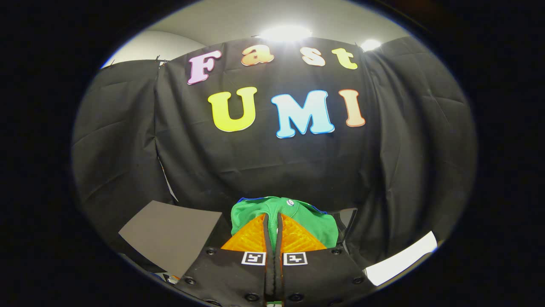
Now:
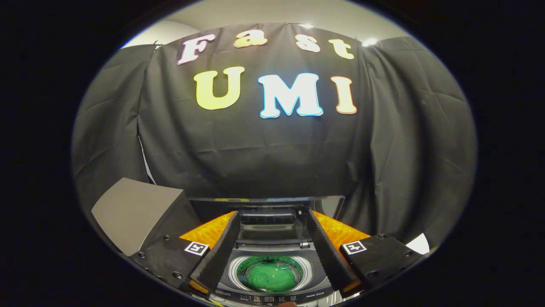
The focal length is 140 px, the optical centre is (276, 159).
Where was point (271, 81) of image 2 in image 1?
[284, 101]
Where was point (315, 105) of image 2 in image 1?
[327, 123]
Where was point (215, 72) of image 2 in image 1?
[229, 93]
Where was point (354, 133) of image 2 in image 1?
[364, 143]
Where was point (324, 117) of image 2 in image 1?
[335, 133]
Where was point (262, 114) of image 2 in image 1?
[278, 134]
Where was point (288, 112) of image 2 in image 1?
[303, 131]
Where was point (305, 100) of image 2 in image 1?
[317, 118]
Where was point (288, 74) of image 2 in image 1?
[299, 92]
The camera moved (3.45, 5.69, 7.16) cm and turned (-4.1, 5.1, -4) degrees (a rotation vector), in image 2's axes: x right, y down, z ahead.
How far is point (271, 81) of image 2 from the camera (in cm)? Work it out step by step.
Same point in image 1: (284, 101)
Lens distortion: too large to triangulate
Estimated depth ≈ 69.4 cm
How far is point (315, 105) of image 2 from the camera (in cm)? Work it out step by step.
Same point in image 1: (327, 123)
Lens distortion: too large to triangulate
Estimated depth ≈ 74.1 cm
